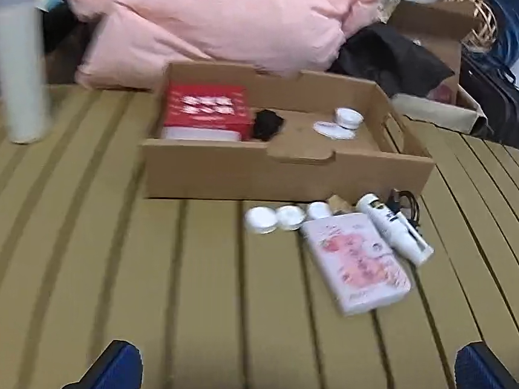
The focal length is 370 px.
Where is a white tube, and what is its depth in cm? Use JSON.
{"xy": [394, 227], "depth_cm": 37.5}
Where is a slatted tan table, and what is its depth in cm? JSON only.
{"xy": [70, 275], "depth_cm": 28.3}
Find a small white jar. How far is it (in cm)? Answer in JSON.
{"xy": [348, 118], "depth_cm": 52.7}
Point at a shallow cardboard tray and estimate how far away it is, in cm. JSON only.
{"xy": [288, 166], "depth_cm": 36.4}
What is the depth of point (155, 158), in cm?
32.7
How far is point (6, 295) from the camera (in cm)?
25.2
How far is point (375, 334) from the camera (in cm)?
31.3
